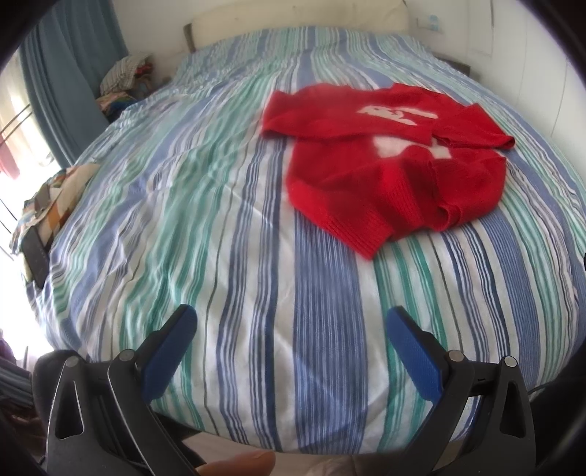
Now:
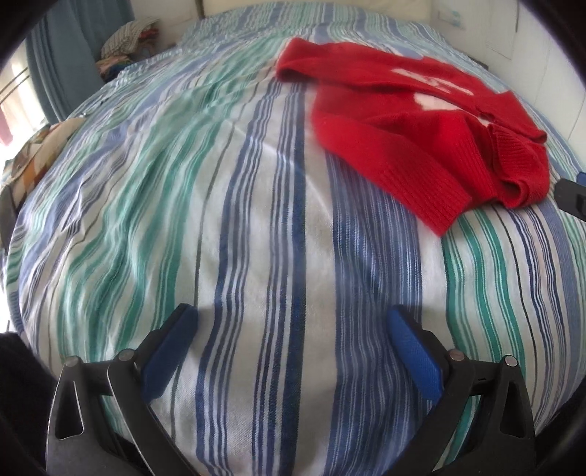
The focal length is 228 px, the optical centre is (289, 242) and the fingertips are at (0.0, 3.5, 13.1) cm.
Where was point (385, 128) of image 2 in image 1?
[335, 188]
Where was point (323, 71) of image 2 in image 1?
[298, 128]
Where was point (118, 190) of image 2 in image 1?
[154, 242]
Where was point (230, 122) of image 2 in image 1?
[229, 187]
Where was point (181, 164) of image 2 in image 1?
[199, 224]
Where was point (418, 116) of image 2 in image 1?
[363, 171]
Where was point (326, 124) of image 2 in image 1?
[293, 190]
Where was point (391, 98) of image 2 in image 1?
[352, 147]
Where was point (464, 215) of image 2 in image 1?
[397, 243]
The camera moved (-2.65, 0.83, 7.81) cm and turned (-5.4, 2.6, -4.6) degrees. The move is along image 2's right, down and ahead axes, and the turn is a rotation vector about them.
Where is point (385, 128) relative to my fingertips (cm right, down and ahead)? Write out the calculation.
Same point in image 1: (335, 188)
Lens distortion: too large to triangulate
Estimated depth ≈ 13.6 cm
Right of the camera ≈ 6.8 cm
Down from the camera ≈ -8.0 cm
From the fingertips = (right, down, depth) - fingertips = (6.8, -8.0, 13.6) - (0.0, 3.5, 13.1) = (6.8, -11.5, 0.5) cm
Is that point where the fingertips would close? no
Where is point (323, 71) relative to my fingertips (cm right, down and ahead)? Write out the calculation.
Same point in image 1: (298, 128)
Lens distortion: too large to triangulate
Estimated depth ≈ 22.1 cm
Right of the camera ≈ 4.1 cm
Down from the camera ≈ -21.1 cm
From the fingertips = (right, down, depth) - fingertips = (4.1, -21.1, 22.1) - (0.0, 3.5, 13.1) = (4.1, -24.6, 9.0) cm
Is that point where the fingertips would close? no
